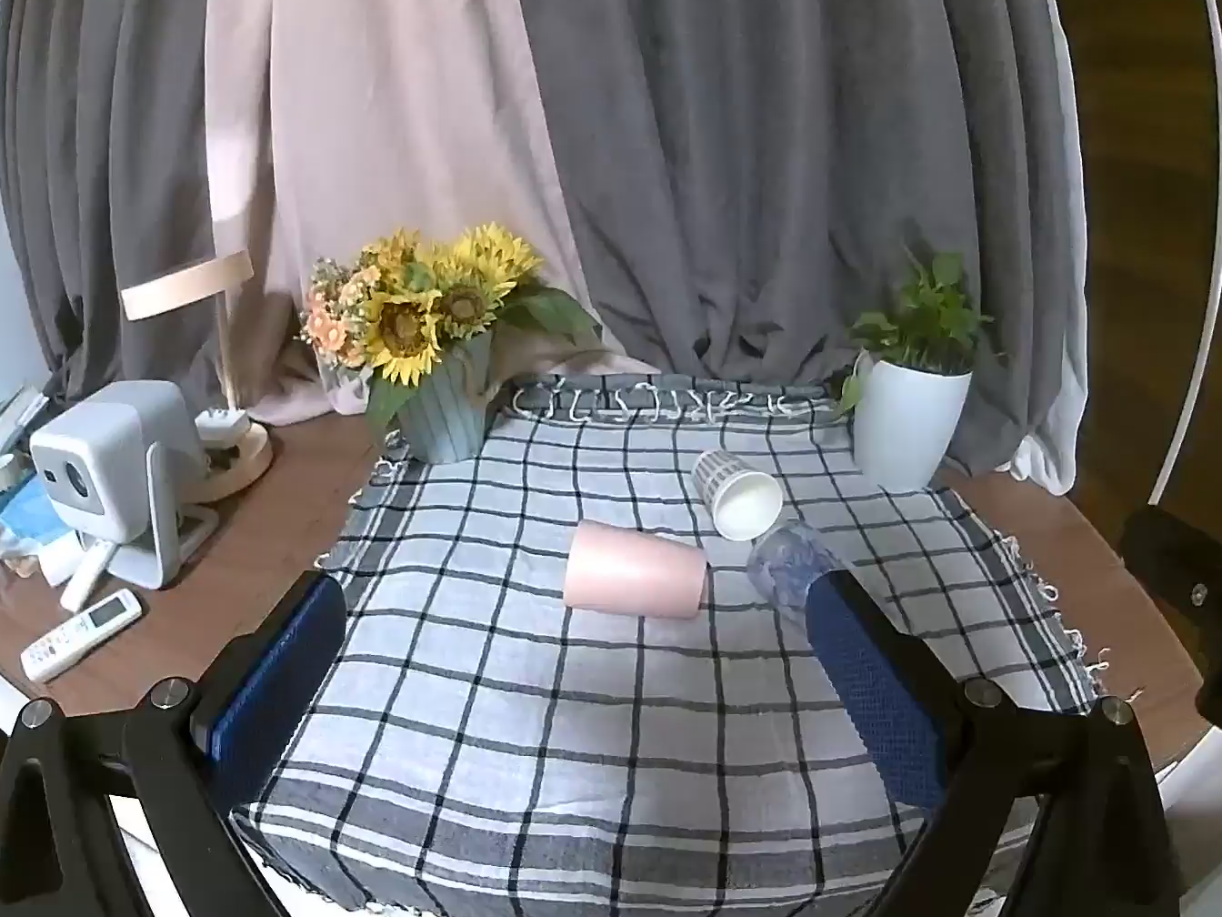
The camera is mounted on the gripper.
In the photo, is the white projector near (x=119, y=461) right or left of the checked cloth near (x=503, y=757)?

left

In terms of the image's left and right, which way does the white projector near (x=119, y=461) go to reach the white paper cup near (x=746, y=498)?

right

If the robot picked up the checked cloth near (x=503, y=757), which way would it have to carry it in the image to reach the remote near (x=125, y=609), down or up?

up

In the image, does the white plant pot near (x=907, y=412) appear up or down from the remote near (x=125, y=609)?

up

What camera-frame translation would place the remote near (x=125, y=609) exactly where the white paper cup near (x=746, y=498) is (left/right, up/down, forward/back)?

right by 612 mm, up by 114 mm and forward by 115 mm

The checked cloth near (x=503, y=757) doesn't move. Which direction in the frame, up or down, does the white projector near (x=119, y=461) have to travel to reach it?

down

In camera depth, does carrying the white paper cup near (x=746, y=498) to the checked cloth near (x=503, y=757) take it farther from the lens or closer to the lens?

closer

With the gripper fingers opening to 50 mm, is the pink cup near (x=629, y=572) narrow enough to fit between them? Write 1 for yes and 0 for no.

0

